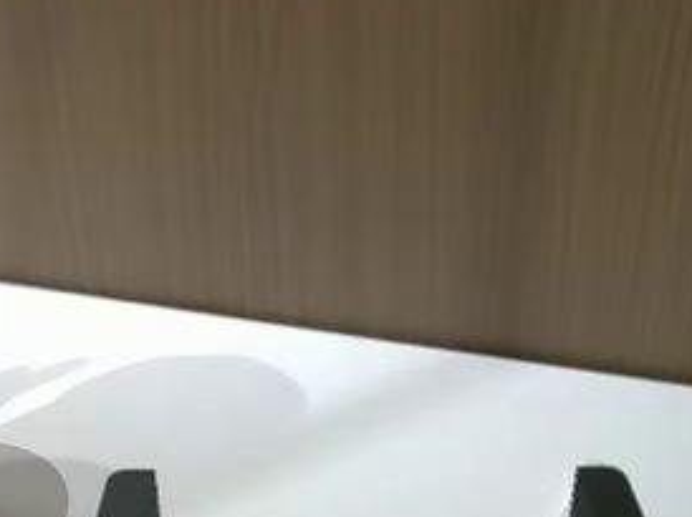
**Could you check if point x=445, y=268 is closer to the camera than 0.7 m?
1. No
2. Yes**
2

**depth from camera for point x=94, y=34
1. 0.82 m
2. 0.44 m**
2

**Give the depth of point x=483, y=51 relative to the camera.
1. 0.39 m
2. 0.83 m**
1

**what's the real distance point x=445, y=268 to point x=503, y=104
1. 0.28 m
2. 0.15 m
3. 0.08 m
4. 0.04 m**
3

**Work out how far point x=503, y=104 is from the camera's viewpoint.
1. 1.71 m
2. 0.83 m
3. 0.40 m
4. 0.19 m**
3

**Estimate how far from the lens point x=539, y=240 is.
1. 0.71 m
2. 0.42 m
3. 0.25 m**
2

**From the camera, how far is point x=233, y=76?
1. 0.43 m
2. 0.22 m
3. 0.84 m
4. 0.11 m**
1

